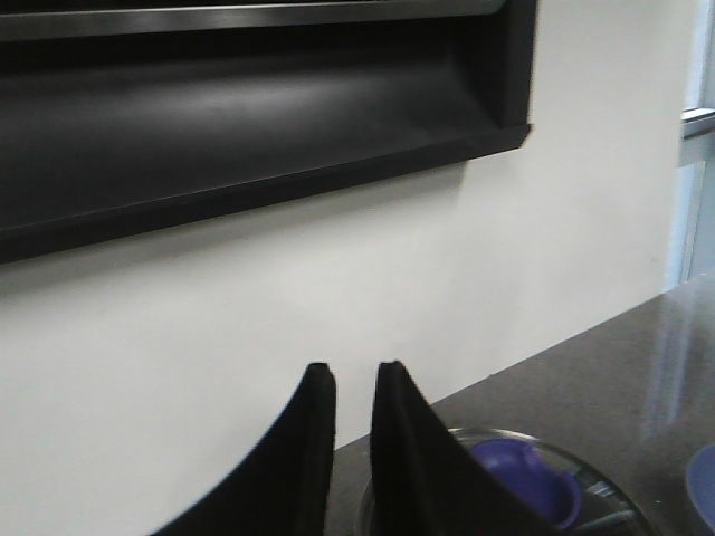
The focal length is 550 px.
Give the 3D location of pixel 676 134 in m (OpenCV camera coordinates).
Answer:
(0.427, -0.149, 0.746)

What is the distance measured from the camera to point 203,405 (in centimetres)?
48.6

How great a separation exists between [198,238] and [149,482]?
0.731ft

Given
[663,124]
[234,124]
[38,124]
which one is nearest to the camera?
[38,124]

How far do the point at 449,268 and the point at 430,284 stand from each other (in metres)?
0.028

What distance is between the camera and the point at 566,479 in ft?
0.985

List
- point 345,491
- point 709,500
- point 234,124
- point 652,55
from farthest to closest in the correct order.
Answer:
point 652,55 > point 345,491 > point 709,500 > point 234,124

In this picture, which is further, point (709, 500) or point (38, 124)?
point (709, 500)

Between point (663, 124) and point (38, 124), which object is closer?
point (38, 124)

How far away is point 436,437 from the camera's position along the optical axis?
80mm

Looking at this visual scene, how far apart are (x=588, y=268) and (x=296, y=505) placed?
73.8 centimetres

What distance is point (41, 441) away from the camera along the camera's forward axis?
1.380ft

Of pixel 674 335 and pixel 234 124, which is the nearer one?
pixel 234 124

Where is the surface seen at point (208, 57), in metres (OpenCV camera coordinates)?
(-0.102, -0.128, 0.376)

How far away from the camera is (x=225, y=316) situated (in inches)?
18.49

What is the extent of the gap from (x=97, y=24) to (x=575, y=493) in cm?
35.9

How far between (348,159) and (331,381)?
0.326 metres

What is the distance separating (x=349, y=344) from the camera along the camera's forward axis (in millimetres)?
553

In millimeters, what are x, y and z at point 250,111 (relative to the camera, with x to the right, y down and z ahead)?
(-76, -95, 389)

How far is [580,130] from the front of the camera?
642mm

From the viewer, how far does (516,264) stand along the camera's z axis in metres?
0.654

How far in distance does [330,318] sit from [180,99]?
0.823 ft

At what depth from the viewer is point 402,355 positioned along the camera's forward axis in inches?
23.57
